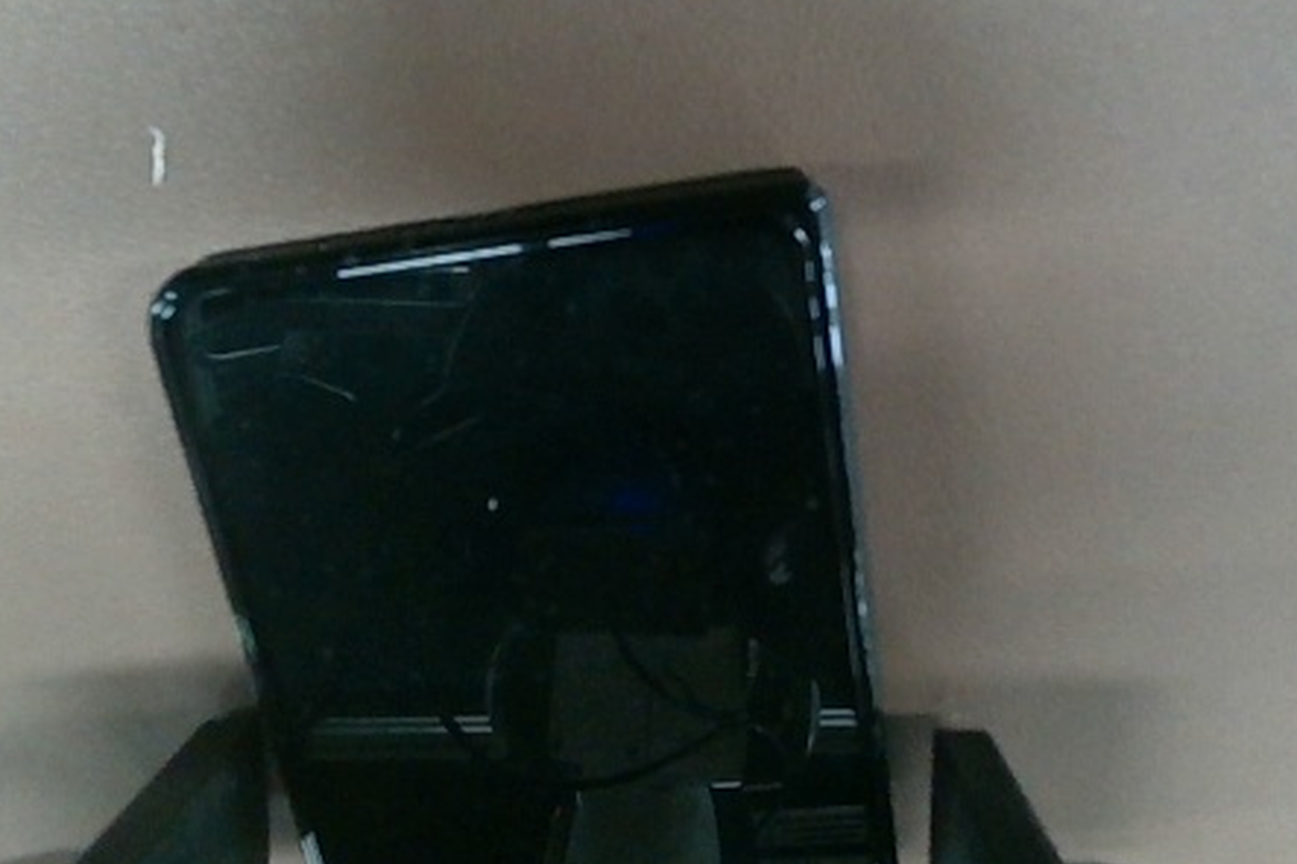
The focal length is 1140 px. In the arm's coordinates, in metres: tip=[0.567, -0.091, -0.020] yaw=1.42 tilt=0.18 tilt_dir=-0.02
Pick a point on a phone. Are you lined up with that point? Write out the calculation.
Phone: pixel (522, 461)
Where the gripper would land: (609, 753)
Offset right in the picture ≈ -0.007 m
Offset up in the picture ≈ 0.059 m
Picture right, in the arm's axes = (cos(yaw), sin(yaw)) = (cos(1.42), sin(1.42)) = (0.150, 0.989)
Picture up, in the arm's axes = (-sin(yaw), cos(yaw)) = (-0.989, 0.150)
Move = offset right × picture right + offset up × picture up = -0.007 × (0.150, 0.989) + 0.059 × (-0.989, 0.150) = (-0.059, 0.002) m
Target = tip + move = (0.567, -0.091) + (-0.059, 0.002) = (0.508, -0.089) m
Length of the move = √((-0.059)² + 0.002²) = 0.059 m
Lined up (within 0.02 m)? 0.059 ≥ 0.02, so no
